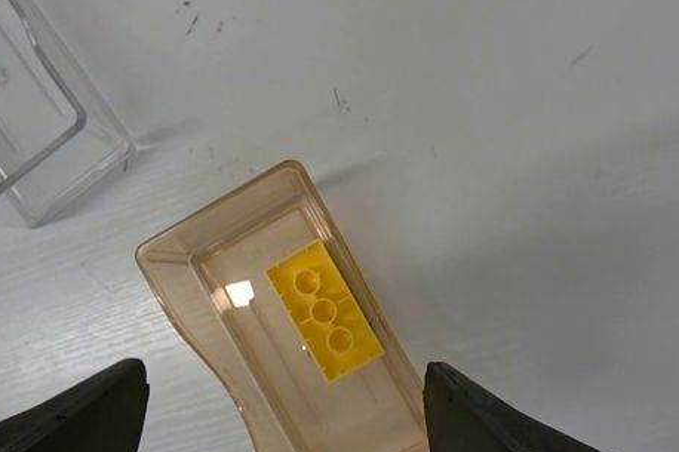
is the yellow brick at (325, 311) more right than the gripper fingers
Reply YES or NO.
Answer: YES.
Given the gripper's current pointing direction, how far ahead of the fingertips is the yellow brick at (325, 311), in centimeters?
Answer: About 9.4 centimeters, forward only.
